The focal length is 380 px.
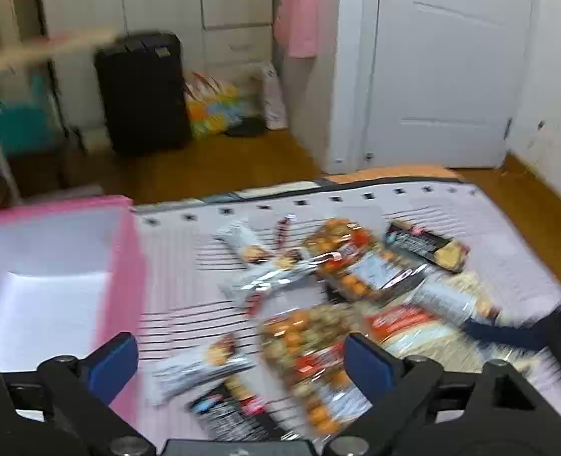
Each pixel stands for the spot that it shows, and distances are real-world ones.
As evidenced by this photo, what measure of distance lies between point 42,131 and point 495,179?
2038 mm

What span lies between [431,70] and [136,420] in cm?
144.9

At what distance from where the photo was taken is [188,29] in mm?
1490

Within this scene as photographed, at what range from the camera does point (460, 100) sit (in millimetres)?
1383

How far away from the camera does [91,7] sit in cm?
123.2

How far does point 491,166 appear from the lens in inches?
65.04

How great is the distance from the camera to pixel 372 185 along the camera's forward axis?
591 mm

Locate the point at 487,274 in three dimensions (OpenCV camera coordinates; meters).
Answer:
(0.273, 0.055, 0.435)

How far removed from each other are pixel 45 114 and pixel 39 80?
15.0 centimetres

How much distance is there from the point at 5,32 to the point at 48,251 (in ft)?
4.93

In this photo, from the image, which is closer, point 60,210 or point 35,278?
point 60,210

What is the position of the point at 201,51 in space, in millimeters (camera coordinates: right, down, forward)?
(-344, -822, 1577)

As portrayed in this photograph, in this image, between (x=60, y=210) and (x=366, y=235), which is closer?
(x=60, y=210)

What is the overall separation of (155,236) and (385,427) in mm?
469

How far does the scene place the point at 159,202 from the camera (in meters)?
1.30

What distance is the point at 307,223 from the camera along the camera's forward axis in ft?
1.67

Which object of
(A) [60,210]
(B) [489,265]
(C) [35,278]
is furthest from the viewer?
(B) [489,265]

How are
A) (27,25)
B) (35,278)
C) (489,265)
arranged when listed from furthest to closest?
(27,25) > (489,265) > (35,278)

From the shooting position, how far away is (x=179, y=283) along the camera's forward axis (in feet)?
1.38

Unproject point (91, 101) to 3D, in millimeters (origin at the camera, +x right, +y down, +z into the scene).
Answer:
(-833, -588, 1472)

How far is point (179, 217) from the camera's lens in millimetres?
524

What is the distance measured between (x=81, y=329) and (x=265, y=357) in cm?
20.6
